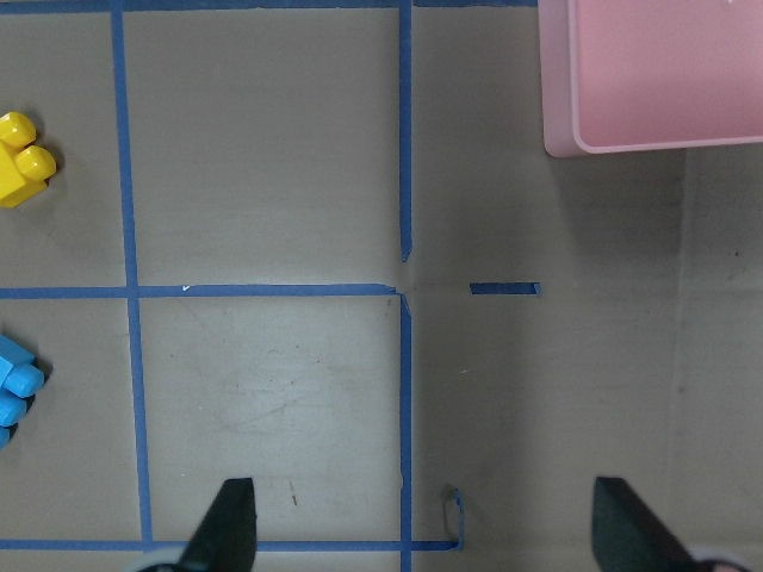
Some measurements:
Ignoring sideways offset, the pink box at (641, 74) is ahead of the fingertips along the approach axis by 32.4 centimetres.
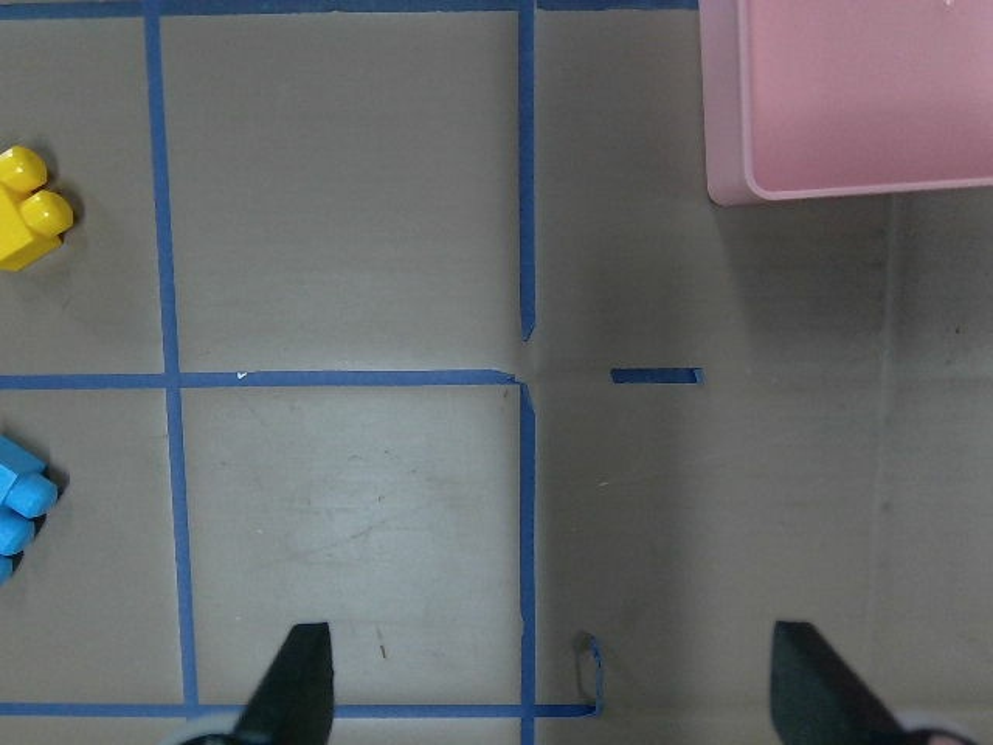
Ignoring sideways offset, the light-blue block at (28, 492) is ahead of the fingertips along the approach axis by 30.4 centimetres.
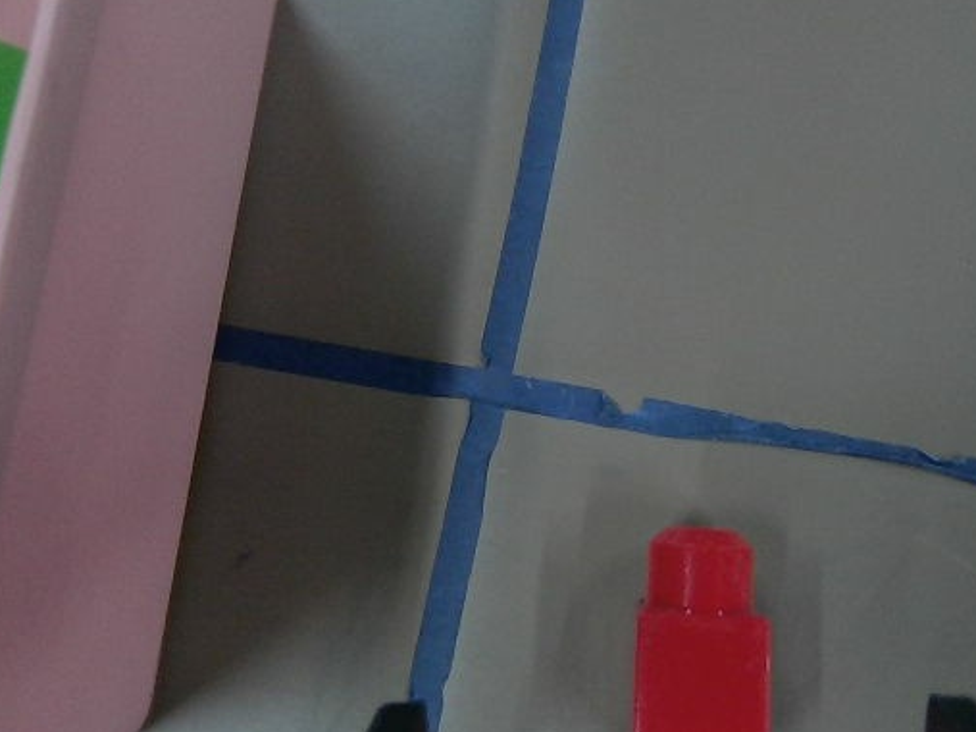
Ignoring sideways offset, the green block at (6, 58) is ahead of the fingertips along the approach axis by 7.3 centimetres.
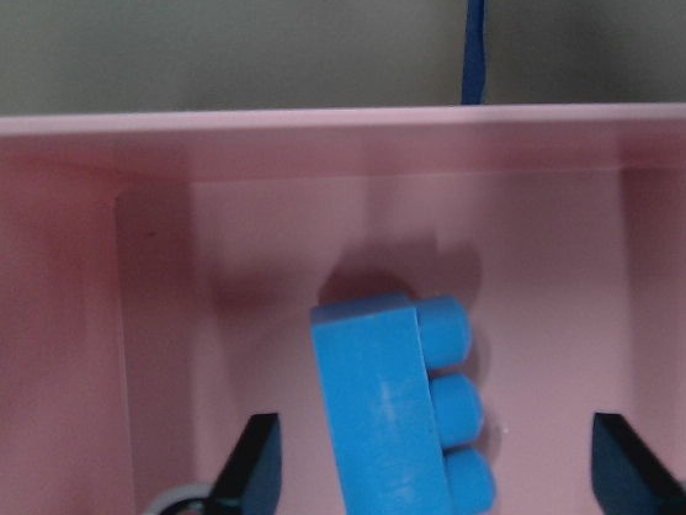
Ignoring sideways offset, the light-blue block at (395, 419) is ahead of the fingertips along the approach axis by 4.7 centimetres.
